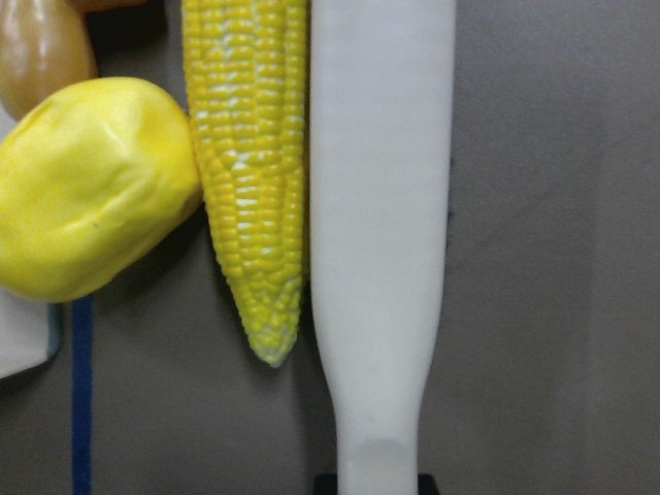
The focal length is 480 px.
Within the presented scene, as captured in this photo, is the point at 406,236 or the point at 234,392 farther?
the point at 234,392

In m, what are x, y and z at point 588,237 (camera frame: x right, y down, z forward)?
(0.097, -0.003, 0.181)

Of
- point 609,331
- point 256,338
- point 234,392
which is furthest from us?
point 234,392

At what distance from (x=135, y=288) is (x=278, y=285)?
86mm

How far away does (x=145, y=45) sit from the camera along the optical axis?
0.649 feet

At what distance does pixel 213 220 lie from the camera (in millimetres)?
155

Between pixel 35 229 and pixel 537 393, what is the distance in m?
0.191

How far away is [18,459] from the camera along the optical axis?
0.726 ft

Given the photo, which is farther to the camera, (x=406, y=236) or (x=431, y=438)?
(x=431, y=438)

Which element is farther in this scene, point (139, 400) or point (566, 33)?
point (139, 400)

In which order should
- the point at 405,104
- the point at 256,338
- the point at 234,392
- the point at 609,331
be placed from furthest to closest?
1. the point at 234,392
2. the point at 609,331
3. the point at 256,338
4. the point at 405,104

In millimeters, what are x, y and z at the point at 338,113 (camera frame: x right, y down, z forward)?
(2, -33, 120)

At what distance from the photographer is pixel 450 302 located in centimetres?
18.9

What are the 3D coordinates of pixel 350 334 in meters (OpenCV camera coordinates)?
(0.005, 0.023, 0.124)

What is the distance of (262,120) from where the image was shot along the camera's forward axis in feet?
0.479

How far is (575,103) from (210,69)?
5.19 inches

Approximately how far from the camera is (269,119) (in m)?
0.146

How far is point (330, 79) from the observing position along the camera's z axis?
119mm

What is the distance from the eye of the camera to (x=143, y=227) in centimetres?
15.9

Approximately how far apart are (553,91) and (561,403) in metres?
0.120

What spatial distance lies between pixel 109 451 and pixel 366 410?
0.150m

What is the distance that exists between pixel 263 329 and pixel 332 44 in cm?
9.1

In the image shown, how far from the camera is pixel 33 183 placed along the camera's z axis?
15.1 centimetres
